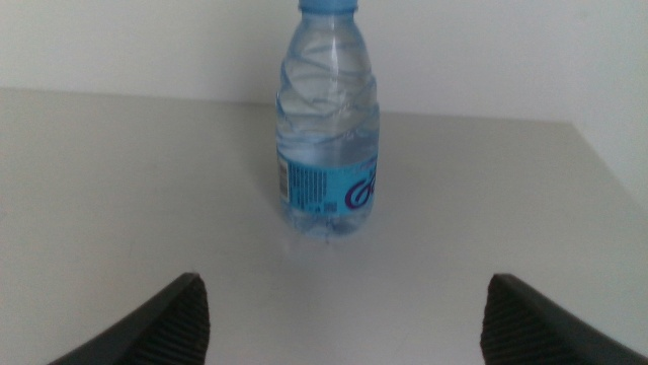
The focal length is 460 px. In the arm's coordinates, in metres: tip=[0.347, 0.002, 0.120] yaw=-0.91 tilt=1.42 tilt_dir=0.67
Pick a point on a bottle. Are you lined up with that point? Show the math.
Bottle: pixel (327, 105)
Where the gripper would land if lowered straight down: below the image
Gap right in the image ≈ -0.004 m
Gap up in the image ≈ 0.165 m
Image right, in the arm's axes = (cos(yaw), sin(yaw)) = (cos(-0.91), sin(-0.91)) = (0.614, -0.790)
Image up, in the arm's axes = (-sin(yaw), cos(yaw)) = (0.790, 0.614)
Move = gap right × image right + gap up × image up = -0.004 × (0.614, -0.790) + 0.165 × (0.790, 0.614) = (0.128, 0.104) m
Goal = tip + move = (0.347, 0.002) + (0.128, 0.104) = (0.475, 0.106) m
Length of the move = √(0.128² + 0.104²) = 0.165 m
Lined up (within 0.02 m)? 0.165 ≥ 0.02, so no
